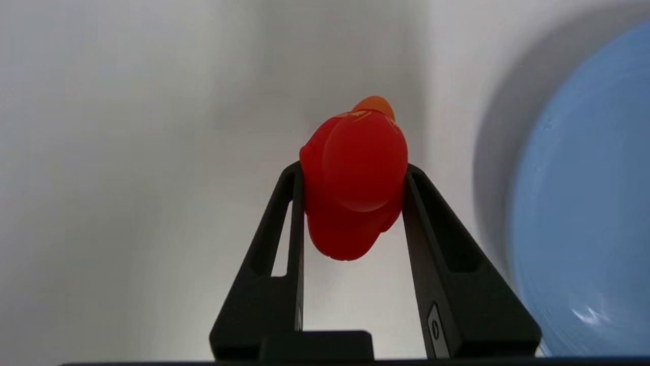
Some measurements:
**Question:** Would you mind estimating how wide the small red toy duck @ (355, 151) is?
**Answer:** 0.033 metres.

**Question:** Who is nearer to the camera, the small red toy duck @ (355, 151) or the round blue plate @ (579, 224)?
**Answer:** The small red toy duck.

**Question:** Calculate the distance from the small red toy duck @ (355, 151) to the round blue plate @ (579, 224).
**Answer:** 0.146 metres.

